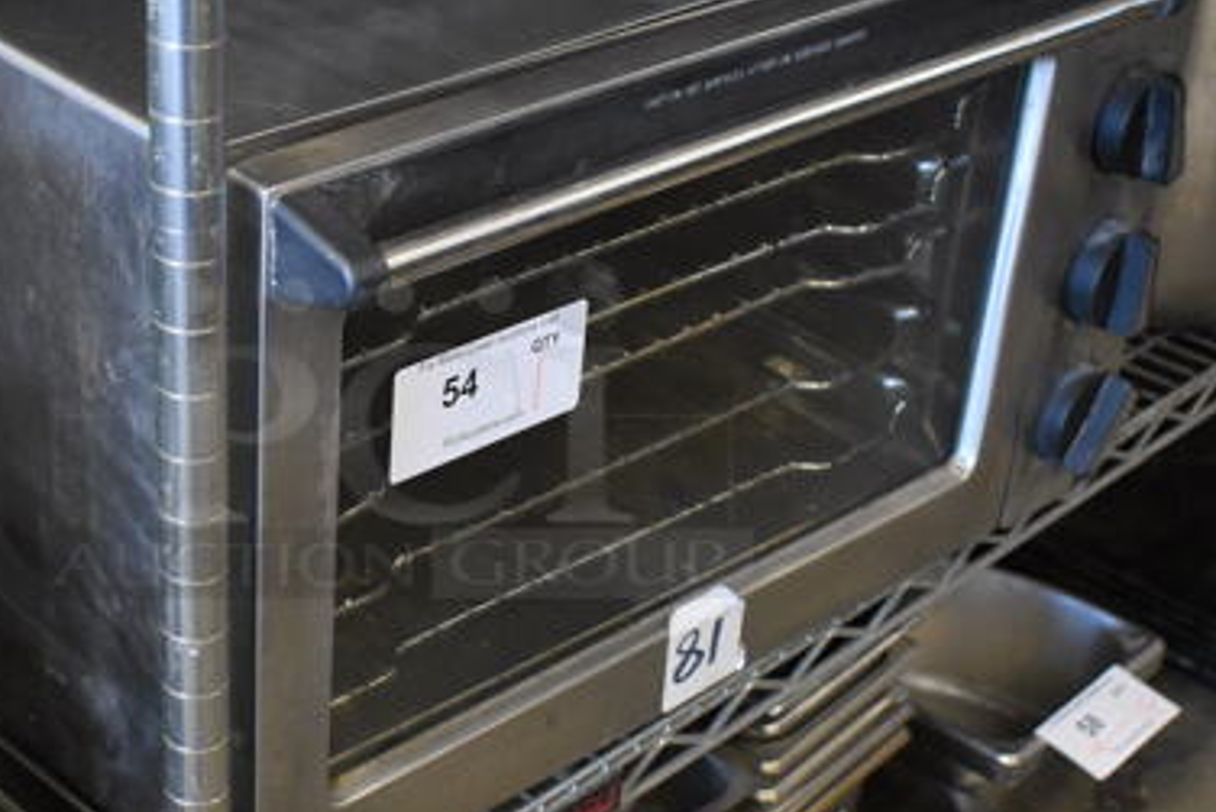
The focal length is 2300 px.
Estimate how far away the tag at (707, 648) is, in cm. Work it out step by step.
Edge pixels: (730, 588), (662, 712)
Physical size ≈ 6.7 cm
Size in the image = sqrt((730 - 662)^2 + (712 - 588)^2) = 141 px
Distance = focal length * physical size / size in the image = 2300 * 6.7 / 141 = 109.3 cm
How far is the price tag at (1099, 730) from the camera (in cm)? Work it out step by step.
Edge pixels: (1066, 759), (1149, 685)
Physical size ≈ 7.2 cm
Size in the image = sqrt((1149 - 1066)^2 + (759 - 685)^2) = 111 px
Distance = focal length * physical size / size in the image = 2300 * 7.2 / 111 = 149.2 cm
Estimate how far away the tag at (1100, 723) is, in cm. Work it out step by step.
Edge pixels: (1065, 759), (1148, 684)
Physical size ≈ 7.2 cm
Size in the image = sqrt((1148 - 1065)^2 + (759 - 684)^2) = 112 px
Distance = focal length * physical size / size in the image = 2300 * 7.2 / 112 = 147.9 cm
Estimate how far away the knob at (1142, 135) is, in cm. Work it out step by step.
Edge pixels: (1152, 71), (1153, 185)
Physical size ≈ 5.6 cm
Size in the image = sqrt((1153 - 1152)^2 + (185 - 71)^2) = 114 px
Distance = focal length * physical size / size in the image = 2300 * 5.6 / 114 = 113.0 cm
